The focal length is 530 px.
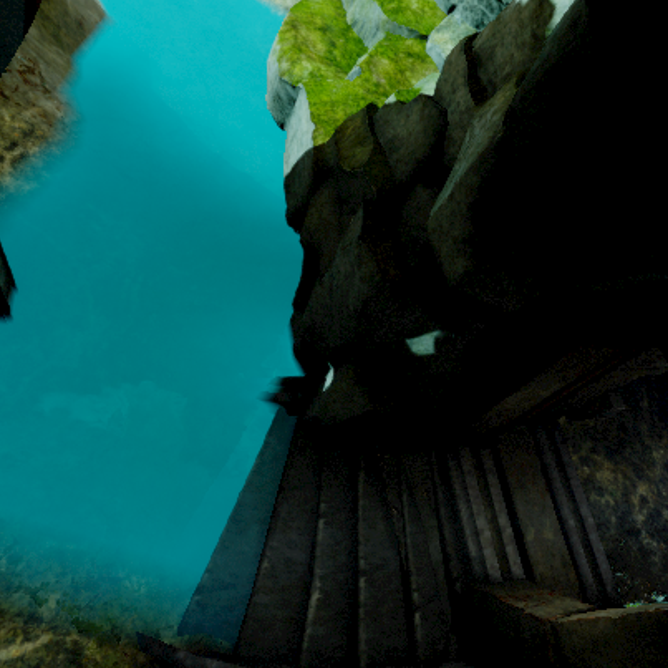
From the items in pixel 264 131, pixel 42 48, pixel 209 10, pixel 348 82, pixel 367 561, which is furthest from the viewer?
pixel 209 10

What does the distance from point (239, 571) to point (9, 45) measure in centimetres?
678

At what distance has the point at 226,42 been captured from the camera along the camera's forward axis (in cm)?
1378

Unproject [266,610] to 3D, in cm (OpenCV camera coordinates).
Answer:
(-84, 351, 692)

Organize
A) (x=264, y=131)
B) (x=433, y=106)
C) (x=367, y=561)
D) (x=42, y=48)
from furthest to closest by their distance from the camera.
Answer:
1. (x=264, y=131)
2. (x=42, y=48)
3. (x=367, y=561)
4. (x=433, y=106)

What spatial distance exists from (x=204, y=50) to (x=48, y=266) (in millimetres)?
7526

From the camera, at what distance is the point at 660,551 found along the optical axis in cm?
715

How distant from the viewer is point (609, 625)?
171 inches

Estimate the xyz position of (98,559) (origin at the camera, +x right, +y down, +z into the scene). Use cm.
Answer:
(-302, 290, 714)

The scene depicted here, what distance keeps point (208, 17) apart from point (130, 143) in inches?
221

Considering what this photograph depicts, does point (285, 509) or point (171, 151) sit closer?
point (285, 509)

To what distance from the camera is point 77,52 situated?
11.2 m

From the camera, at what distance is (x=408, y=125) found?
6.72 m

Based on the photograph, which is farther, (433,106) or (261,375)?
(261,375)

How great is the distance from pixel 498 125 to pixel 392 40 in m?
6.22

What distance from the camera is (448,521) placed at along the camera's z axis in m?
6.89

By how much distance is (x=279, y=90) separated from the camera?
374 inches

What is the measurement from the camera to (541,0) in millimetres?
4954

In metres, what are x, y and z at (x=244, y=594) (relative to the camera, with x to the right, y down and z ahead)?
(-1.16, 3.42, 7.19)

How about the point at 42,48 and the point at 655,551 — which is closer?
the point at 655,551

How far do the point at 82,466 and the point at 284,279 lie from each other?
482 cm

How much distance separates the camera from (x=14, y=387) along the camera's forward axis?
319 inches

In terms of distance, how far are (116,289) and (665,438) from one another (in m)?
9.45
